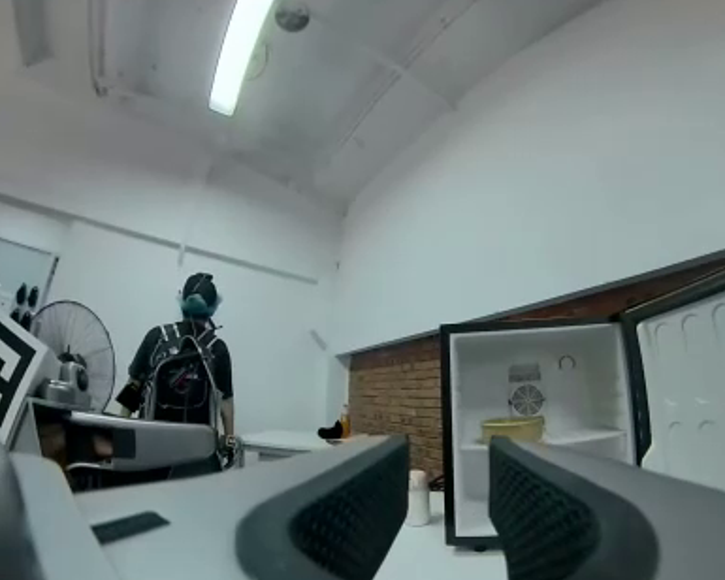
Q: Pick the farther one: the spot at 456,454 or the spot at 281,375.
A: the spot at 281,375
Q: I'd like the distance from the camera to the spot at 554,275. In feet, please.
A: 3.1 feet
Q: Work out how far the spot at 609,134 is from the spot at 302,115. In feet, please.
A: 7.5 feet
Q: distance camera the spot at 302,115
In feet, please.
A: 7.5 feet
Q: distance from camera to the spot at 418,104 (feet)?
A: 6.4 feet
